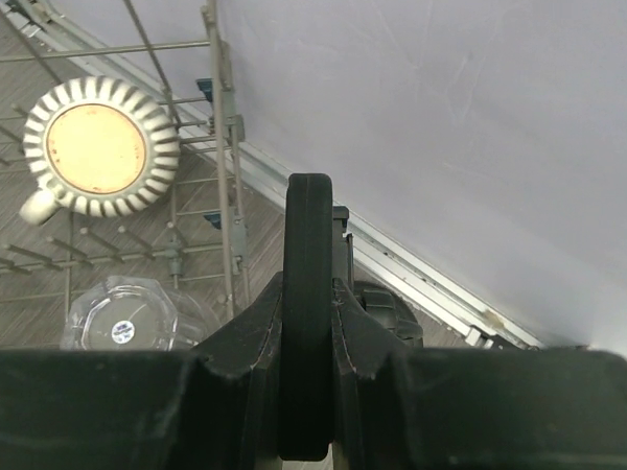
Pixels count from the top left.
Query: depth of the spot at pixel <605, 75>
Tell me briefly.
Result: Estimated at 168mm.
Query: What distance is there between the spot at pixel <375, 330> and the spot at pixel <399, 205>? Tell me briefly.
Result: Around 284mm, point to point.
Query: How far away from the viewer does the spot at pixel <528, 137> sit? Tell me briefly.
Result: About 217mm.
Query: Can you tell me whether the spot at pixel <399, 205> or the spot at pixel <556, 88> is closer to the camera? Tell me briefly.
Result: The spot at pixel <556, 88>.
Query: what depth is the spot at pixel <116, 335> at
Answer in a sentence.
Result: It's roughly 232mm from the lens.
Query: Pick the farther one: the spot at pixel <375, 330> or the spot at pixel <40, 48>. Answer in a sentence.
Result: The spot at pixel <40, 48> is the farther one.
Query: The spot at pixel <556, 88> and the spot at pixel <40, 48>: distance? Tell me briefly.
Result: Close to 510mm.
